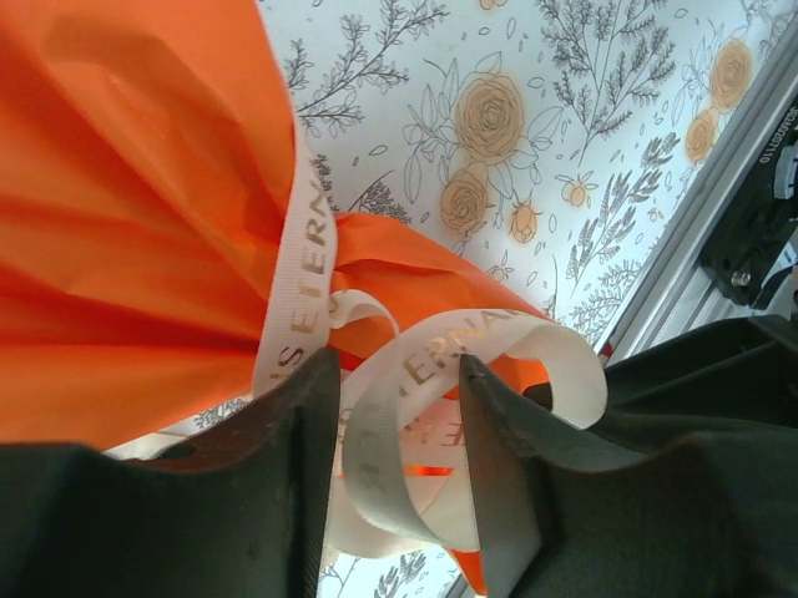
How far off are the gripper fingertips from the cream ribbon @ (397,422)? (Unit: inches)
around 0.8 inches

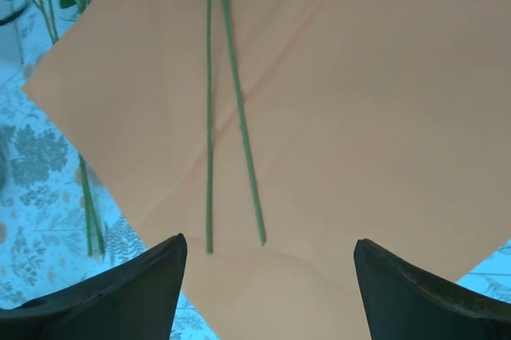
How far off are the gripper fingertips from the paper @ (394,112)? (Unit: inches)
around 8.6 inches

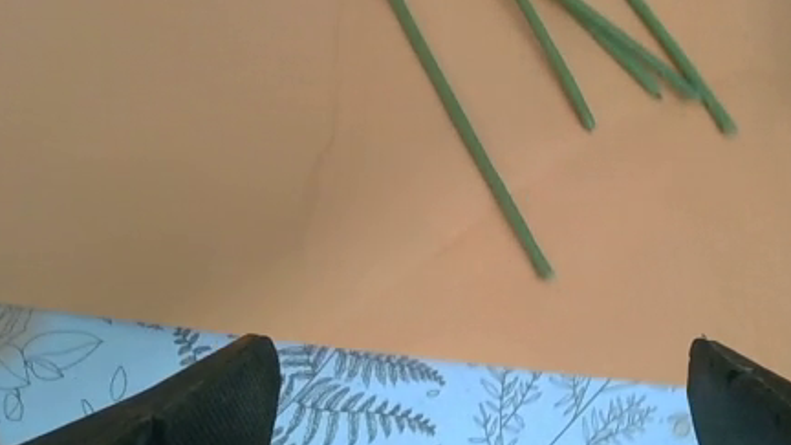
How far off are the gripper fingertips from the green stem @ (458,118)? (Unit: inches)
around 6.5 inches

